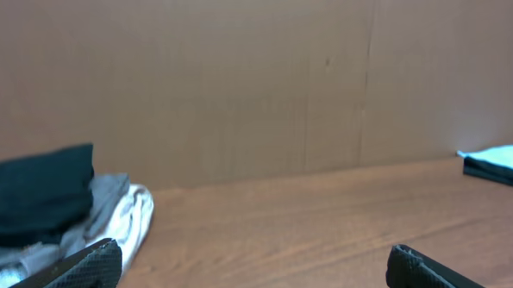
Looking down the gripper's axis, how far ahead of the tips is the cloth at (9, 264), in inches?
approx. 5.4 inches
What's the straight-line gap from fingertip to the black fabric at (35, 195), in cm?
approx. 35.0 centimeters
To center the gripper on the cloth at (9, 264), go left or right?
left
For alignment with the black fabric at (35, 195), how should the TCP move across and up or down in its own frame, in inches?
10.3 inches left, then 4.5 inches down
